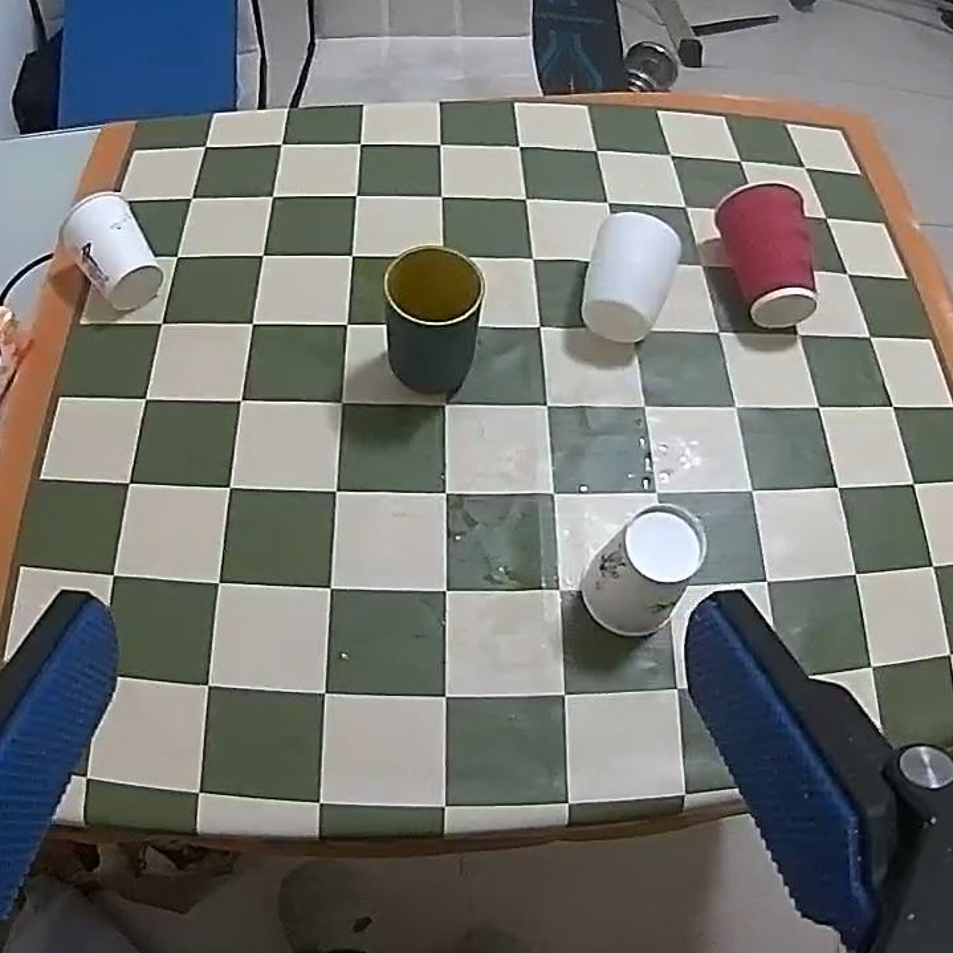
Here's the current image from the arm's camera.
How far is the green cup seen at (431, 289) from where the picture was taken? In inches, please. About 24 inches.
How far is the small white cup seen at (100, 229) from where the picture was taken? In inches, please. About 26 inches.
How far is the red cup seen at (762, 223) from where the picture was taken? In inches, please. About 26 inches.
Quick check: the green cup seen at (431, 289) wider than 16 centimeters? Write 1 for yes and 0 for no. 0
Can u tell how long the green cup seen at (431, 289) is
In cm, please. About 11 centimeters.
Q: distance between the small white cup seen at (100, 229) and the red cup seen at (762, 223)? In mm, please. About 575 millimeters.
